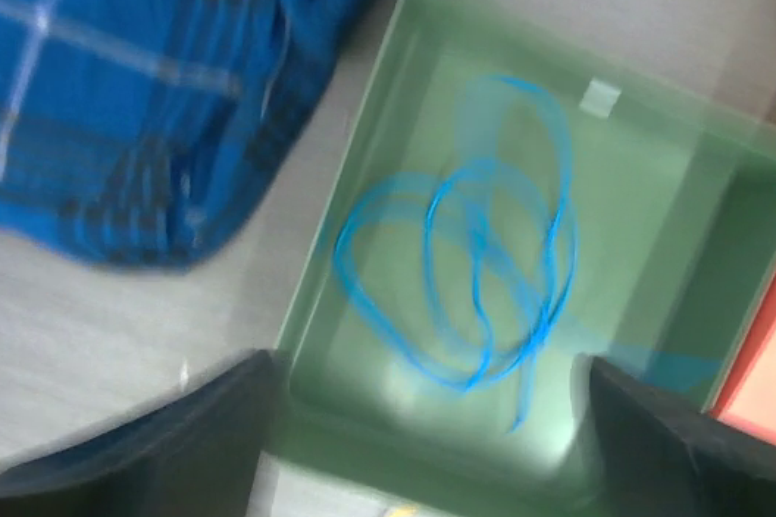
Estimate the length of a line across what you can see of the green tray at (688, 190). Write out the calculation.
Actual size: about 19.7 cm
Edge pixels: (422, 502), (618, 66)
Size in the image = sqrt((618 - 422)^2 + (502 - 66)^2) = 478 px
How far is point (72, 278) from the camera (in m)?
0.274
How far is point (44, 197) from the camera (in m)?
0.230
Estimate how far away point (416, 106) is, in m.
0.276
